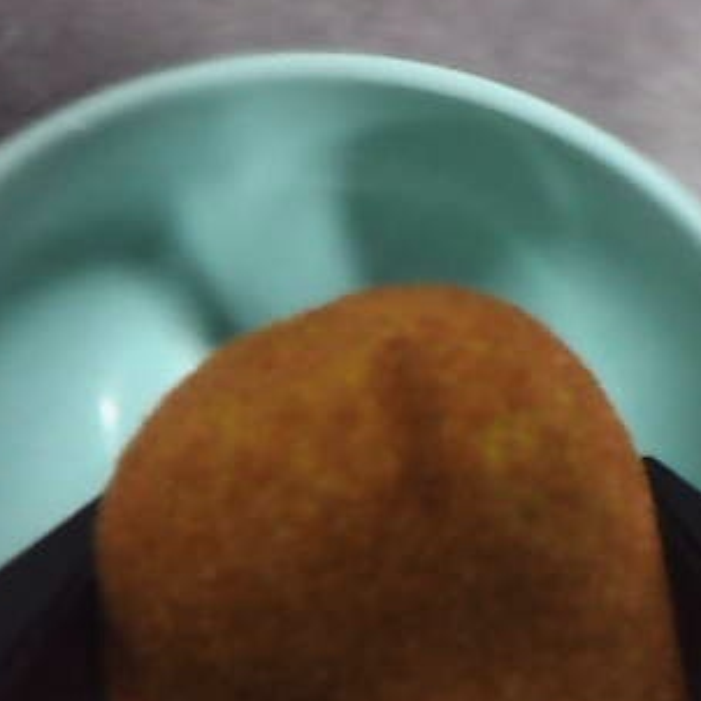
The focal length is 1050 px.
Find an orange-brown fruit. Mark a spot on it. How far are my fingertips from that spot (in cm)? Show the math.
Where the fingertips would meet: at (409, 493), depth: about 12.3 cm
Orange-brown fruit: at (386, 581), depth: about 8.6 cm
Ahead = object depth - fingertip depth = 8.6 - 12.3 = -3.7 cm
Right of the fingertips: about -0.2 cm
Down from the fingertips: about -0.2 cm
Straight-line distance = sqrt(ahead^2 + right^2 + down^2) = sqrt((-3.7)^2 + (-0.2)^2 + (-0.2)^2) = 3.7 cm
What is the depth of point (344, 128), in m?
0.14
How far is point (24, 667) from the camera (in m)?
0.08
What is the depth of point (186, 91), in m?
0.13
